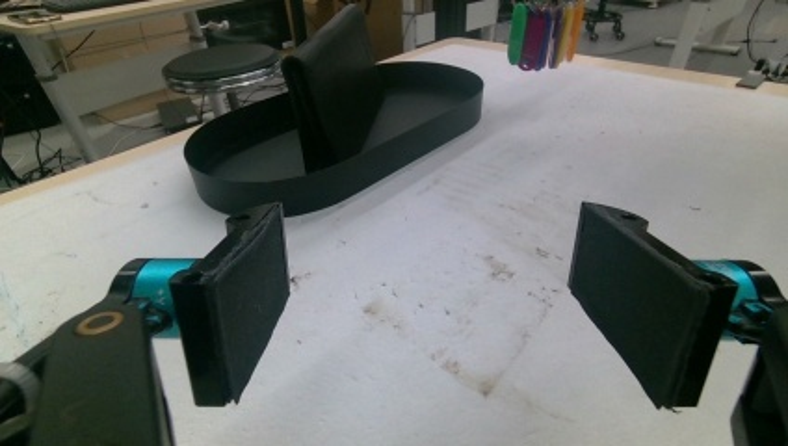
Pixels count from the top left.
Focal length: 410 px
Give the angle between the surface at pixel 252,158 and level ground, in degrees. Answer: 2 degrees
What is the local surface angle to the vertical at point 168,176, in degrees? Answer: 90 degrees
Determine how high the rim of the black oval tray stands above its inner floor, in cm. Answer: 2.9cm
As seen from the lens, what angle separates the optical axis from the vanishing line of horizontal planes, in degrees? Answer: 37 degrees
